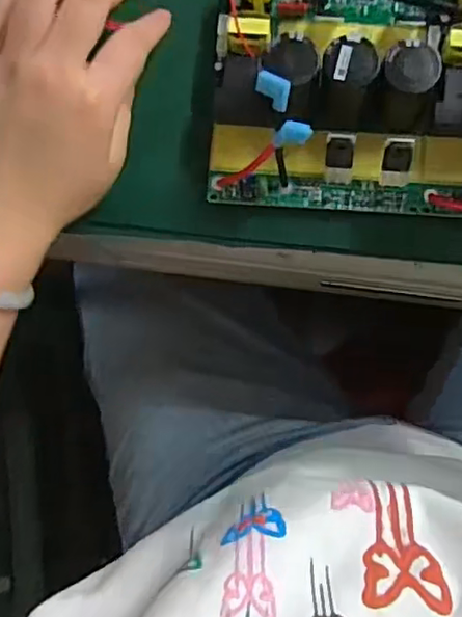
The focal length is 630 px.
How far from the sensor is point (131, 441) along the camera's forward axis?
56.2 cm

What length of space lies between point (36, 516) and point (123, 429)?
15.8 cm

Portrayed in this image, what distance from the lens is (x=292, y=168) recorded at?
1.164 feet

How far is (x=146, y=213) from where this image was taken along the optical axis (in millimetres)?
375

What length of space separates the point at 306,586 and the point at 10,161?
24.3cm

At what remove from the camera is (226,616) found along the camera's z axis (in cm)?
25.6

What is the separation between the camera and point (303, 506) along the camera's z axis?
304 millimetres

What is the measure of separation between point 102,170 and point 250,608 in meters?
0.23

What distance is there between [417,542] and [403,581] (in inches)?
0.91

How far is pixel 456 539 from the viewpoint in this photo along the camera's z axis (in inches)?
11.40

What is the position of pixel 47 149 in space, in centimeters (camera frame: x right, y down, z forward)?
(-9.0, -8.0, 32.4)

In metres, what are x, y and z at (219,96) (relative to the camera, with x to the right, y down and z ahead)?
(-0.005, -0.121, 0.354)

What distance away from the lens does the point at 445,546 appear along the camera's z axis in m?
0.29

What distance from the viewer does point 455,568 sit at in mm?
282

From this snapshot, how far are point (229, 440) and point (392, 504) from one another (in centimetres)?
22.7

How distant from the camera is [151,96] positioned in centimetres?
36.5

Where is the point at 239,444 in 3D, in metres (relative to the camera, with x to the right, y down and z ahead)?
(0.010, 0.111, 0.521)
